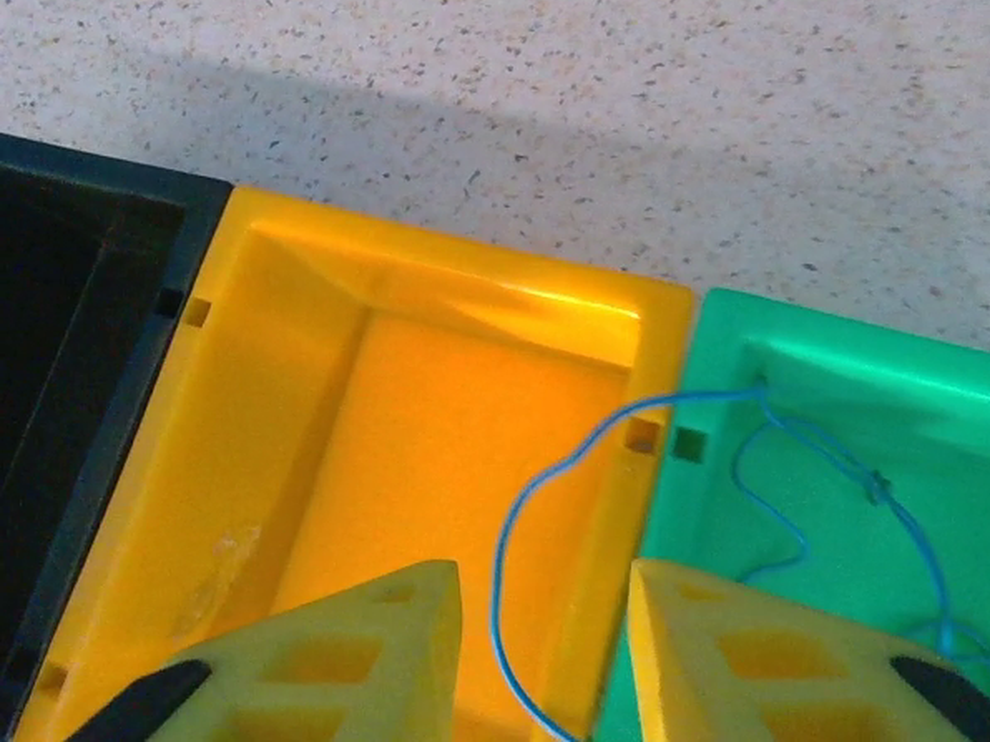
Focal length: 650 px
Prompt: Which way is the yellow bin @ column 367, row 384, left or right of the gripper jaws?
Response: left

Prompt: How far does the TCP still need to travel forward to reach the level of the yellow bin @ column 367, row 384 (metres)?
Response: 0.130 metres

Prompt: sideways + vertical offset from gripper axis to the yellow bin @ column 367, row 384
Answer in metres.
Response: left: 0.060 metres; down: 0.039 metres

